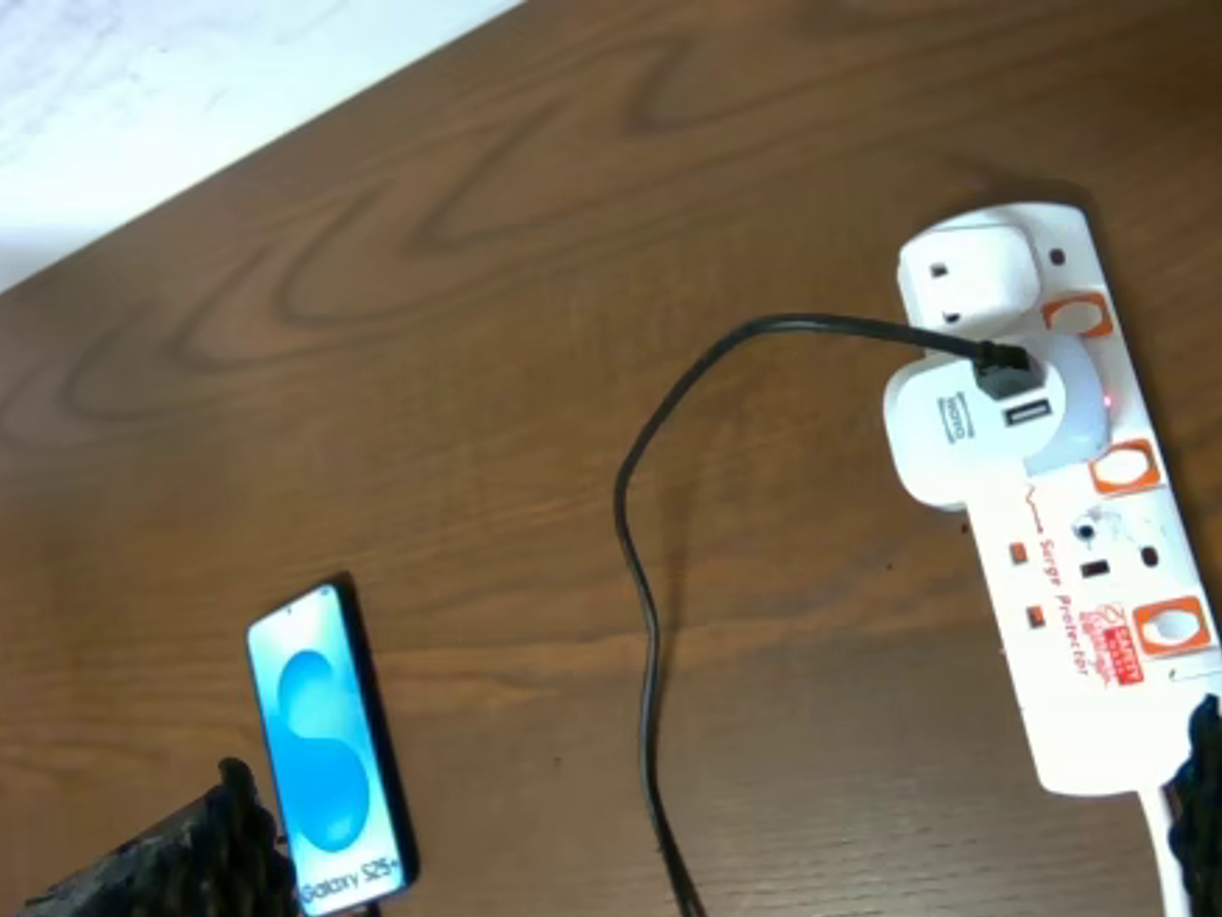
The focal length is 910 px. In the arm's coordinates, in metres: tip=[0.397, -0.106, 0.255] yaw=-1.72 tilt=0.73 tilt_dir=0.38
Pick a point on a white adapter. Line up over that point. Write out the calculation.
White adapter: pixel (966, 434)
Going straight down, the gripper lands at: (996, 717)
Gap right in the image ≈ 0.001 m
Gap up in the image ≈ 0.091 m
Image right, in the arm's axes = (cos(yaw), sin(yaw)) = (cos(-1.72), sin(-1.72)) = (-0.149, -0.989)
Image up, in the arm's axes = (-sin(yaw), cos(yaw)) = (0.989, -0.149)
Move = gap right × image right + gap up × image up = 0.001 × (-0.149, -0.989) + 0.091 × (0.989, -0.149) = (0.090, -0.015) m
New position = tip + move = (0.397, -0.106) + (0.090, -0.015) = (0.487, -0.121) m
Distance to move = √(0.090² + (-0.015)²) = 0.091 m
Lined up before the move (within 0.02 m)? 0.091 ≥ 0.02, so no
